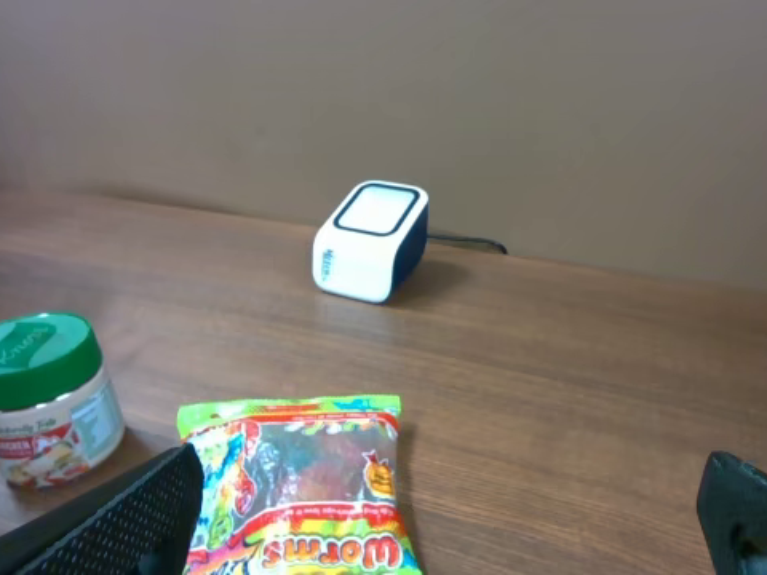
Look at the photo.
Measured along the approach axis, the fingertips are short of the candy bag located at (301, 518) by 11.0cm.
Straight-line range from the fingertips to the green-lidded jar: 28.3cm.
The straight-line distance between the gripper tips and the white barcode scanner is 42.3cm.
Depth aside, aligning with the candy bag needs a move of 7.4cm to the left and 13.7cm down.
